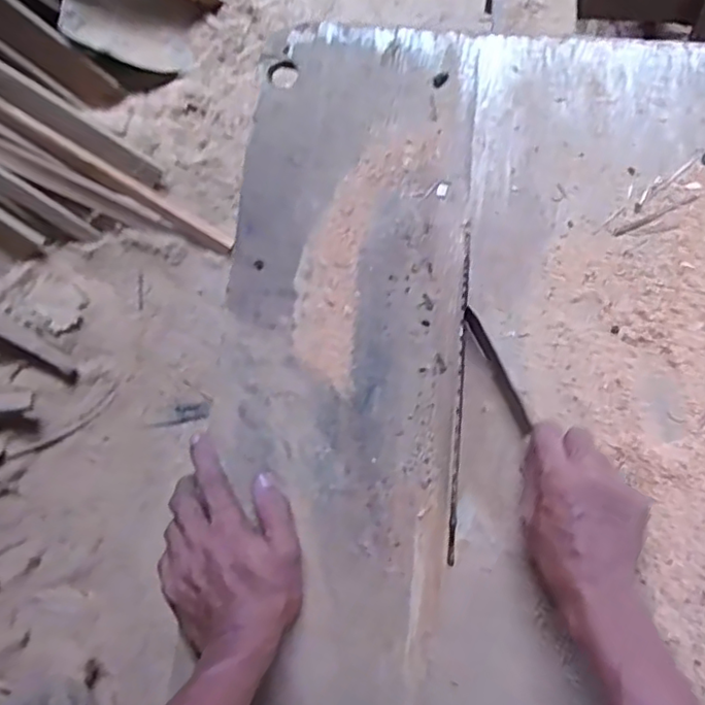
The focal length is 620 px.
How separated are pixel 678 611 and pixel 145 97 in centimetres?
145.3

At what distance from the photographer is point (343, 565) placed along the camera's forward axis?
0.55 m

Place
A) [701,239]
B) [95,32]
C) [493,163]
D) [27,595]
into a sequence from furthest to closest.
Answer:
[95,32] → [27,595] → [493,163] → [701,239]

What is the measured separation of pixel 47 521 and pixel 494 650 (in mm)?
1050

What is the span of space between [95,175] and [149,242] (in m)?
0.17

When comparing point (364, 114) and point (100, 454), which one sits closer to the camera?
point (364, 114)

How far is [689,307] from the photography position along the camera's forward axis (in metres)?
0.53

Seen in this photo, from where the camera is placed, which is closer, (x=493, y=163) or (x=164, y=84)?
(x=493, y=163)

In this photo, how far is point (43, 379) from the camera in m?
1.38

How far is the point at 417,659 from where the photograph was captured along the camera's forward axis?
0.53 metres

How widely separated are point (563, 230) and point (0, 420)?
3.828ft

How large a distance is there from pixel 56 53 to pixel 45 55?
0.02m

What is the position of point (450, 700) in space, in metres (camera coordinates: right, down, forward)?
(0.087, 0.288, 0.514)

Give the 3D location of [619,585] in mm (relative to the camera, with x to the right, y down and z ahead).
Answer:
(196, 169, 424)

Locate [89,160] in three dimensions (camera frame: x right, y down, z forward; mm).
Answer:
(-513, -396, 1405)

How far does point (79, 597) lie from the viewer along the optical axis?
1290 millimetres

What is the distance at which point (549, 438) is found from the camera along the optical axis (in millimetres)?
482

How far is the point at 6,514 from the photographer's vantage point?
130.1cm

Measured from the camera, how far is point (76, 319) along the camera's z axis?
1.39 meters

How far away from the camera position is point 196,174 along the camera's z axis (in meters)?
1.45

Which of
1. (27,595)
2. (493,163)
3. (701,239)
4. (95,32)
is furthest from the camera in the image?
(95,32)

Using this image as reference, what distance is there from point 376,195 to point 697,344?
1.099 feet

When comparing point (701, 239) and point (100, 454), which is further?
point (100, 454)
